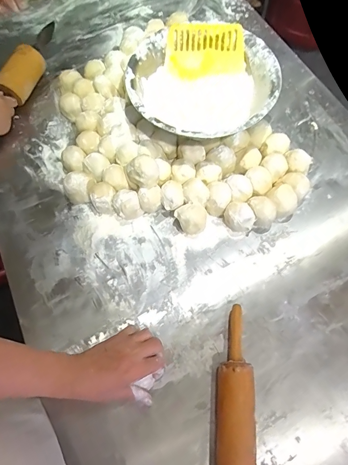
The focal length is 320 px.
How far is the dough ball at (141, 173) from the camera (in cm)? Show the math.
Opposite edges: (124, 170), (159, 170)
Physical size: about 6.3 cm
Size in the image = 159 - 124 = 35 px
Depth = focal length * physical size / size in the image = 320 * 6.3 / 35 = 57.6 cm
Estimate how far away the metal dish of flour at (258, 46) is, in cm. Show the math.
Opposite edges: (123, 81), (282, 81)
Physical size: about 31.2 cm
Size in the image = 282 - 123 = 159 px
Depth = focal length * physical size / size in the image = 320 * 31.2 / 159 = 62.8 cm
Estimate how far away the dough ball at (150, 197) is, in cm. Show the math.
Opposite edges: (149, 188), (149, 213)
Physical size: about 4.8 cm
Size in the image = 213 - 188 = 25 px
Depth = focal length * physical size / size in the image = 320 * 4.8 / 25 = 61.4 cm
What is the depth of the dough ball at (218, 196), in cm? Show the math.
Opposite edges: (218, 181), (218, 217)
Physical size: about 7.0 cm
Size in the image = 217 - 181 = 36 px
Depth = focal length * physical size / size in the image = 320 * 7.0 / 36 = 62.2 cm
